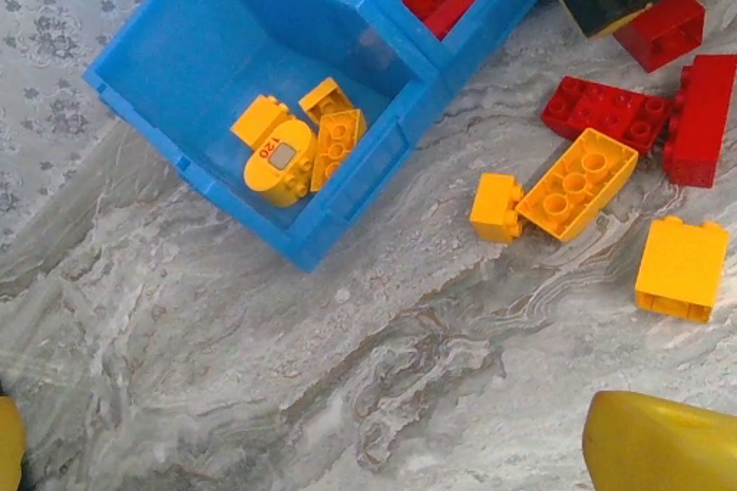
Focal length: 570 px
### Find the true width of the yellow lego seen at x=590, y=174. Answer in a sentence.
The width across the yellow lego seen at x=590, y=174 works out to 3.5 cm.

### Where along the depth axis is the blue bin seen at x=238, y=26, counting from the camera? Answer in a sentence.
The picture puts the blue bin seen at x=238, y=26 at a depth of 50.6 cm.

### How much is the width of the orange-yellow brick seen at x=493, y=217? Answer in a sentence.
Side to side, the width of the orange-yellow brick seen at x=493, y=217 is about 2.3 cm.

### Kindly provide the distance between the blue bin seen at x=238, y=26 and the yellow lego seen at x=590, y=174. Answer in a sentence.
The blue bin seen at x=238, y=26 and the yellow lego seen at x=590, y=174 sit about 32.3 cm from each other.

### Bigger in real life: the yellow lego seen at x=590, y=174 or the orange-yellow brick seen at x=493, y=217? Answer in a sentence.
Regardless of how they appear in the image, the bigger of the yellow lego seen at x=590, y=174 and the orange-yellow brick seen at x=493, y=217 is the yellow lego.

